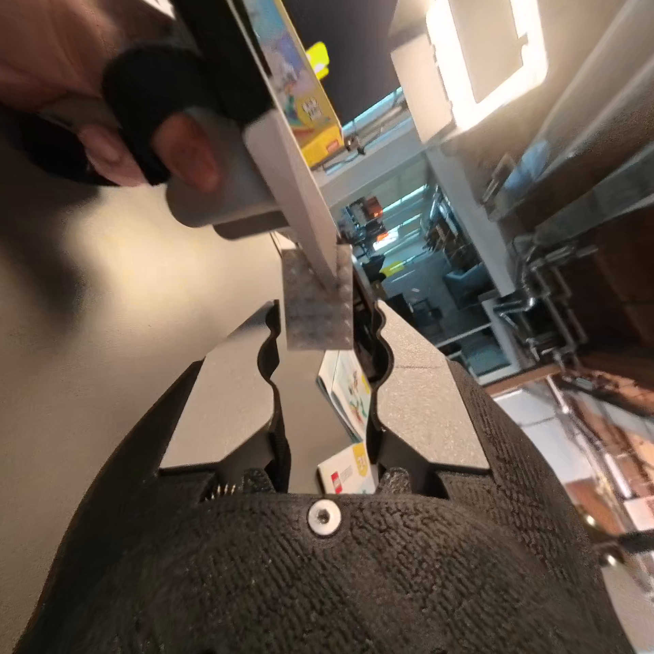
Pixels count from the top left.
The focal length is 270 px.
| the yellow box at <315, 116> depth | 29 cm |
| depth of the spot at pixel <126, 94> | 9 cm |
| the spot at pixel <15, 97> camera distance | 11 cm |
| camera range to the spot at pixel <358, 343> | 333 cm |
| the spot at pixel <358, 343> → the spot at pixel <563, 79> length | 317 cm |
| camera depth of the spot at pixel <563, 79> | 253 cm |
